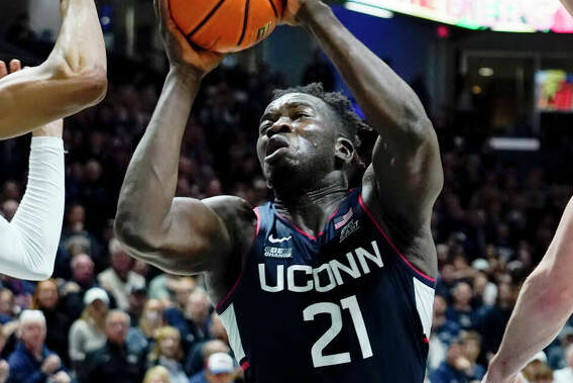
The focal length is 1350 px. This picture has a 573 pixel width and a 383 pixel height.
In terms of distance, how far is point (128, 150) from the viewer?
16535 millimetres

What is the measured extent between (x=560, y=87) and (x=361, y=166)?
23.6 metres

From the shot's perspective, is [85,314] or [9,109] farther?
[85,314]

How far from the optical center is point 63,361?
1085 centimetres

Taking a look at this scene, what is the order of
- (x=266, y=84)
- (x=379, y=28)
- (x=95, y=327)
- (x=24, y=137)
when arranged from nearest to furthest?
(x=95, y=327) → (x=24, y=137) → (x=266, y=84) → (x=379, y=28)

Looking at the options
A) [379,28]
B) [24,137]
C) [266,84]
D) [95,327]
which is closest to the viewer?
[95,327]

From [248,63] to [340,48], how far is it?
20503mm

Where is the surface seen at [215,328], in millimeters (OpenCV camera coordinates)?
(-620, 1196, 11784)

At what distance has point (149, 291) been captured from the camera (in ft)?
40.4

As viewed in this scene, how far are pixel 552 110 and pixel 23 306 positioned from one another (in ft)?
60.0

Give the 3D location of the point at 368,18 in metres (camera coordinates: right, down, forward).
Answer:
(1.57, -3.31, 26.09)

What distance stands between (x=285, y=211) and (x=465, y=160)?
60.5 feet

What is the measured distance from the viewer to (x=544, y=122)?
89.1ft

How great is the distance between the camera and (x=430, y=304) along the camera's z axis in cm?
397

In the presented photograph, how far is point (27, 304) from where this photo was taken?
36.4ft

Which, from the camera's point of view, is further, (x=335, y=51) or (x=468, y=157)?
(x=468, y=157)

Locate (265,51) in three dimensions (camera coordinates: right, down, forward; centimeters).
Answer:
(-38, -256, 2474)

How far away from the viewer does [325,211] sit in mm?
4014

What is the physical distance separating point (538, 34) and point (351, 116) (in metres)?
23.5

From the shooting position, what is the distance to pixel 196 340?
11542 millimetres

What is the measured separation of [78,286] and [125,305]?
644 mm

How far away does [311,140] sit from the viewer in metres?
4.02

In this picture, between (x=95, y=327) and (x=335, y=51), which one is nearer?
(x=335, y=51)
